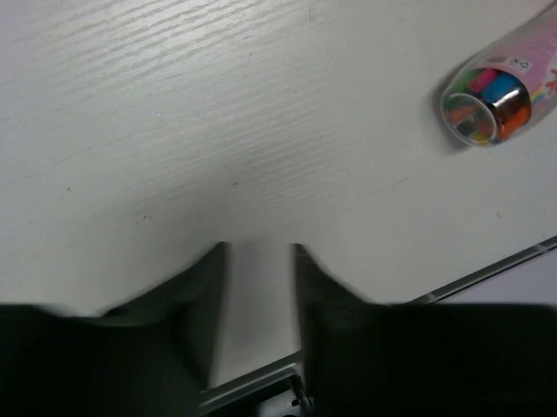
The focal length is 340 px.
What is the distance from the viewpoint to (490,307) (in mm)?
35

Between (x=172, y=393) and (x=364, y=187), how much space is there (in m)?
0.17

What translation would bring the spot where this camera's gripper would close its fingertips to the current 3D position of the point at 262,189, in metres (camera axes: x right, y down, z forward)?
(0.000, -0.030, 0.053)

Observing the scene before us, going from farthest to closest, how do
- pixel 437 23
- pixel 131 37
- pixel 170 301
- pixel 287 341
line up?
1. pixel 287 341
2. pixel 437 23
3. pixel 131 37
4. pixel 170 301

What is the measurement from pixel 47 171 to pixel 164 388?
15.4cm

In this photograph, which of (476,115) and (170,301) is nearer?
(170,301)

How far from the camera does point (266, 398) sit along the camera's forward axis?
24.8cm

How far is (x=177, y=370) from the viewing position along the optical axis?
78 mm

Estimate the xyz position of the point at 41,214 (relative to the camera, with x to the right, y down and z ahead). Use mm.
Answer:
(-124, 1, 182)

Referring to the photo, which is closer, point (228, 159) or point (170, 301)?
point (170, 301)

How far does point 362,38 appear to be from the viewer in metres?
0.19

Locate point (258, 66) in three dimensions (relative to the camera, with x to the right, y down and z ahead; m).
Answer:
(-0.007, -0.078, 0.181)

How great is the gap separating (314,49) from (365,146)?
0.209ft

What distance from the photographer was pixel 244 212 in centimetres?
20.5

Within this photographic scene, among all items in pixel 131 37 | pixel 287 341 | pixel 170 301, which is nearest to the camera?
pixel 170 301

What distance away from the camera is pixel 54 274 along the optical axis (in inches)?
7.63

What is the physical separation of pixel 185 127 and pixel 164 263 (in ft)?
0.27

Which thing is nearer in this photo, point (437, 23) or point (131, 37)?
point (131, 37)

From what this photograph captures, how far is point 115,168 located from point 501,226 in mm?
264

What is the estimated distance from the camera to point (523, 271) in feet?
0.87

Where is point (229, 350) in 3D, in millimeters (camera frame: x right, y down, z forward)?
(-29, 95, 234)

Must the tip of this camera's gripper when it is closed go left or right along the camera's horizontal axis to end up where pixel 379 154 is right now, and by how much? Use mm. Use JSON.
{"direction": "right", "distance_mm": 72}

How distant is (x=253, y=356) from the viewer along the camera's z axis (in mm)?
239

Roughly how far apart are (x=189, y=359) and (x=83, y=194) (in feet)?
0.44

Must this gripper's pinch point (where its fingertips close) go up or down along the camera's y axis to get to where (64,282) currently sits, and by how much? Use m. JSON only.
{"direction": "down", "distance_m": 0.024}

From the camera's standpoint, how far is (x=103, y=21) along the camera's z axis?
0.16 m

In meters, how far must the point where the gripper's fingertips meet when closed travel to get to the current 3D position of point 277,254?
0.07
